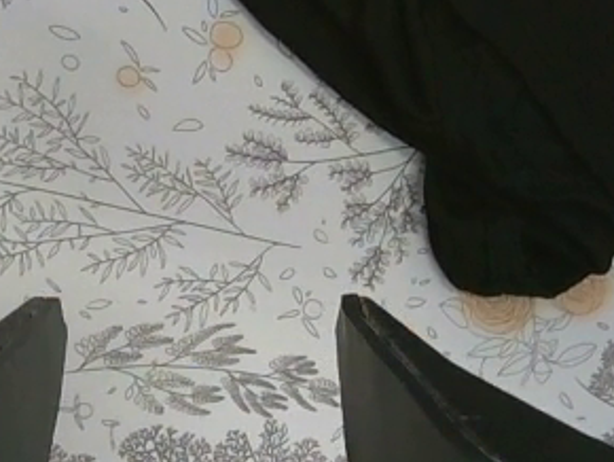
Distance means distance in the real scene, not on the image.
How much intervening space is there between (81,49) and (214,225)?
83 millimetres

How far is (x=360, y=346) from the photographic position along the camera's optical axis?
12.6cm

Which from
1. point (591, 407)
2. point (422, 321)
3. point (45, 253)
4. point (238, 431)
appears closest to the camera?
point (45, 253)

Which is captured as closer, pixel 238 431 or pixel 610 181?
pixel 238 431

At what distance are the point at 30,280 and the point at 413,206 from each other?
15.7 centimetres

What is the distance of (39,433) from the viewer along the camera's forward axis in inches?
4.85

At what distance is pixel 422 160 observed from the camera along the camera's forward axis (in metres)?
0.352

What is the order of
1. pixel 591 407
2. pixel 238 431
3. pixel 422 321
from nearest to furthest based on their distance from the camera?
pixel 238 431, pixel 422 321, pixel 591 407

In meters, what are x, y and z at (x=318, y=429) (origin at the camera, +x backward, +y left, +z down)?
(-0.337, -0.004, 0.079)

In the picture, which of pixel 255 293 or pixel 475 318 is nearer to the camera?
pixel 255 293

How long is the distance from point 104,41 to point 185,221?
7.4 cm

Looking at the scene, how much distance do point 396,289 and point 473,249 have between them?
34 mm

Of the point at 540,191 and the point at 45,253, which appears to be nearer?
the point at 45,253

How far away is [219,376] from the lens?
322 millimetres

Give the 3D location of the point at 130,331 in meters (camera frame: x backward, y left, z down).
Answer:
(-0.309, 0.067, 0.038)

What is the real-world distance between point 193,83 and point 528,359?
18.6 cm

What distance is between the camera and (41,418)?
0.125 meters

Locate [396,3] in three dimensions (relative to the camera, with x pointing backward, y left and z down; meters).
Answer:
(-0.326, -0.034, -0.088)

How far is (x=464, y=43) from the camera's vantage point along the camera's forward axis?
335 mm

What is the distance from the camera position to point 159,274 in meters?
0.313

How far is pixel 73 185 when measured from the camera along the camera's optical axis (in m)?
0.301

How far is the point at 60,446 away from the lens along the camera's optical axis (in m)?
0.300

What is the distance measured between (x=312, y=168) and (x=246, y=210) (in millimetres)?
32
